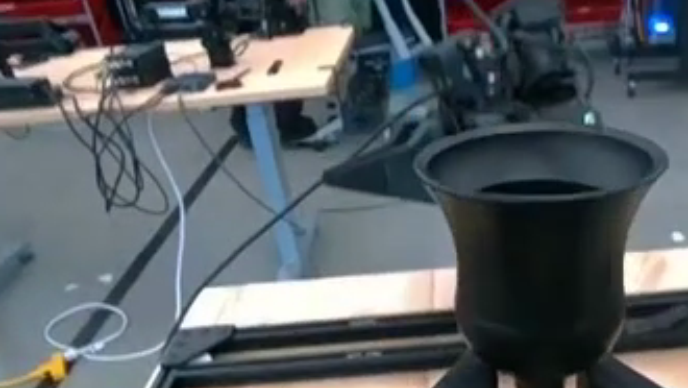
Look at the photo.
distance camera to the point at 284,42 (feet) = 8
depth at the point at 201,180 (feet) = 11
greater camera distance (the point at 484,240, the point at 146,274) = point at 146,274
est. distance the point at 115,343 to the point at 484,240 (feet) = 8
farther of the point at 51,207 and the point at 142,368 = point at 51,207
